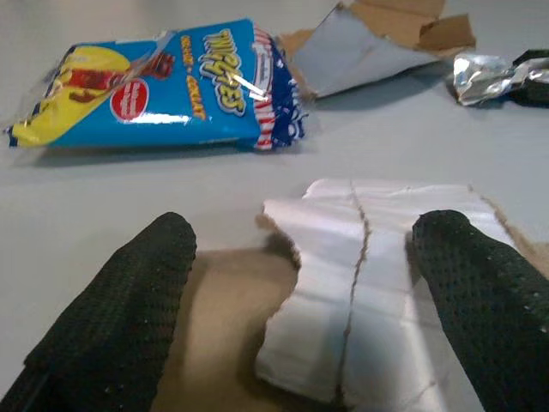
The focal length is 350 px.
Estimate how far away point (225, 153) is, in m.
0.19
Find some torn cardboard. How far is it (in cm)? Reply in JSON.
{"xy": [369, 40], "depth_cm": 18.1}
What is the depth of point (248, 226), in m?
0.14
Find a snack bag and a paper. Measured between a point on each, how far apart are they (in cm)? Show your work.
Snack bag: at (210, 83), depth ≈ 18.2 cm
Paper: at (357, 339), depth ≈ 8.7 cm
Difference across the image ≈ 11.3 cm
Depth difference = 18.2 − 8.7 = 9.5 cm
Total distance = √(difference across the image² + depth difference²) = √(11.3² + 9.5²) = 14.8 cm
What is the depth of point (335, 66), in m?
0.20
